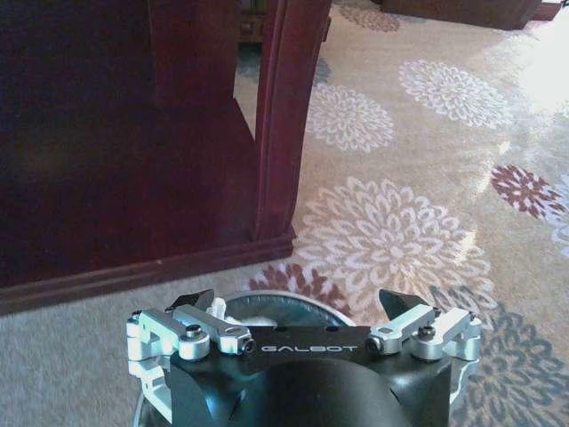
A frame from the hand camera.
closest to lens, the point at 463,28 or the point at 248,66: The point at 248,66
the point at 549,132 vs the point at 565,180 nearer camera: The point at 565,180
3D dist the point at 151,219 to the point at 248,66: 72.6 cm
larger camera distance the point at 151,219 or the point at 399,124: The point at 399,124
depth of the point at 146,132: 73.2 cm
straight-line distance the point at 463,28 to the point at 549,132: 84.1 cm
